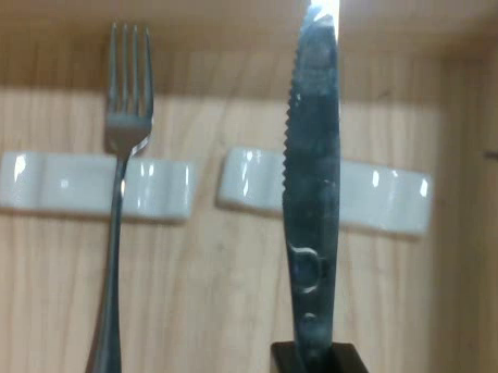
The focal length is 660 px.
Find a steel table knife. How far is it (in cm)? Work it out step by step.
Pixel: (312, 228)
Edge pixels: (283, 191), (339, 191)
Size in the image = 339 - 283 = 56 px
Real size ≈ 1.5 cm
Distance = focal length · real size / size in the image = 660 · 1.5 / 56 = 17.7 cm
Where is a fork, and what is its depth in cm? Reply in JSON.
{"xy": [115, 216], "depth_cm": 38.1}
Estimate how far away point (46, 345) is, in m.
0.38
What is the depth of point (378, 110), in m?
0.38
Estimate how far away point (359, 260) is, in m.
0.37
